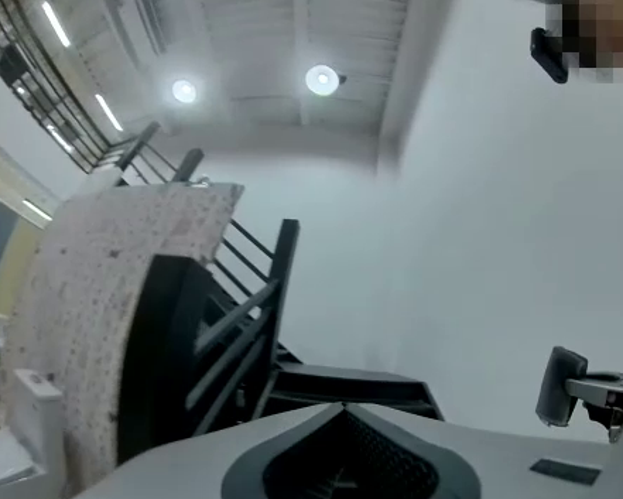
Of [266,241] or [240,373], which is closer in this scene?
[240,373]

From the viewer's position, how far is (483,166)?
41.25 inches

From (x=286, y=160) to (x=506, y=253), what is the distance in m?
3.78

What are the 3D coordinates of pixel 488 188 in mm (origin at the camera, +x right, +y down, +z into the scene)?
(996, -397, 985)

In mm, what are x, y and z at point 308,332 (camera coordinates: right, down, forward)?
(-56, 1043, 2561)

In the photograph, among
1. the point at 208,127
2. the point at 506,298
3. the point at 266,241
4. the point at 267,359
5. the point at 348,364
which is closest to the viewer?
the point at 506,298

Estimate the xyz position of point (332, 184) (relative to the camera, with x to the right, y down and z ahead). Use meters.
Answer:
(0.338, -1.101, 3.591)

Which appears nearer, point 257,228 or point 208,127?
point 257,228

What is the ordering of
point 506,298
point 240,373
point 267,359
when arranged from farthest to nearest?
1. point 267,359
2. point 240,373
3. point 506,298

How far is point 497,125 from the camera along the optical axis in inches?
35.86

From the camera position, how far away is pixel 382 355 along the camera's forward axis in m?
2.35

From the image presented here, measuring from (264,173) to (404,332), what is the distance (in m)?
3.35

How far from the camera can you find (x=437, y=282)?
145.3cm

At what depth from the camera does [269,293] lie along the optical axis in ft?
4.88

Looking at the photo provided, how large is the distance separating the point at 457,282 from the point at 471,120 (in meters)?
1.21

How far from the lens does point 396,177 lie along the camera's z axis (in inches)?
132.72

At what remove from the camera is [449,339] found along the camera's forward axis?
3.632 ft

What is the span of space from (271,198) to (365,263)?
5.913 ft

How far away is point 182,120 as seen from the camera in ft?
14.70

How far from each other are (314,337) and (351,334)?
1.546 feet

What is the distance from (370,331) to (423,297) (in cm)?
109.5

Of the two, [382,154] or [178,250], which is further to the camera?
[382,154]

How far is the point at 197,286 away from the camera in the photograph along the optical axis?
58.2 cm
